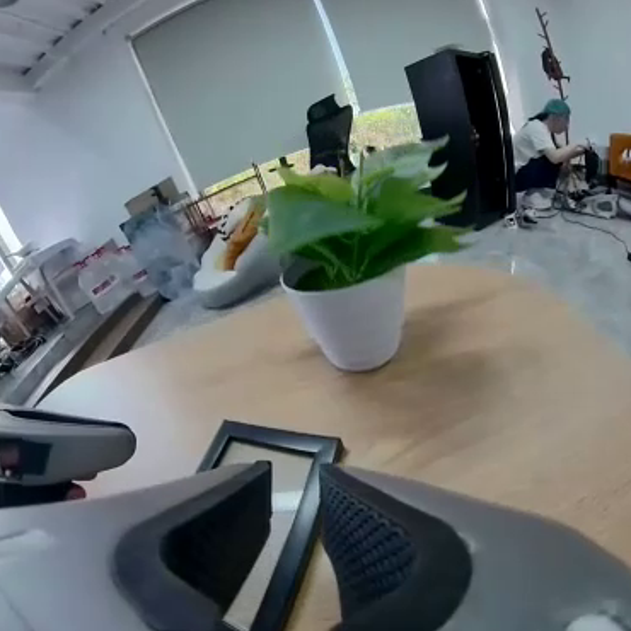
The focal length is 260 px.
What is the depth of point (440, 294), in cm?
28.0
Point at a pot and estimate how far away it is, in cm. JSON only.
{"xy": [353, 324], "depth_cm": 19.5}
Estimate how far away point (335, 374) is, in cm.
24.9
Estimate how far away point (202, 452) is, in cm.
23.1
